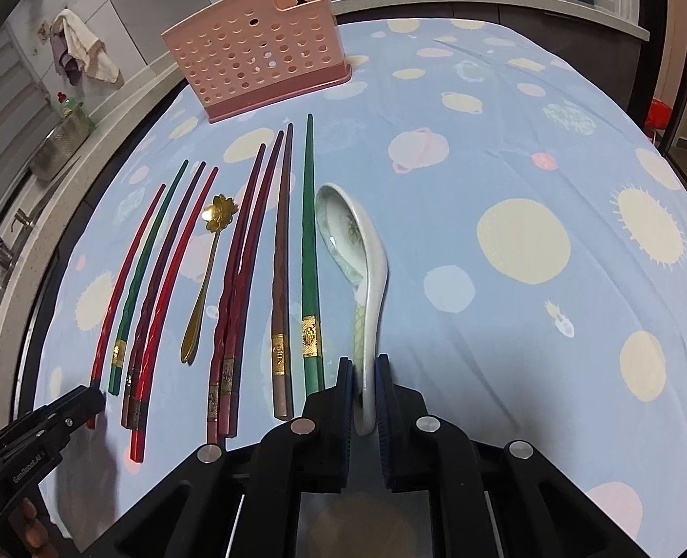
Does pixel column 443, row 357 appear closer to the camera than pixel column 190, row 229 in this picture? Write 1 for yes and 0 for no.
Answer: 1
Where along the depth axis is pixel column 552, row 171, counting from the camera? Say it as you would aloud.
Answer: one hundred fifty-two millimetres
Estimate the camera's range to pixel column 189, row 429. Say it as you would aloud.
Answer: one hundred twenty-nine millimetres
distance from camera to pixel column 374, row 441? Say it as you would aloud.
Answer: one hundred seven millimetres
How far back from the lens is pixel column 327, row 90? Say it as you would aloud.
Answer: two hundred seventy-seven millimetres
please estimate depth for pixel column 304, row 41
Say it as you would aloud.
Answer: two hundred forty millimetres
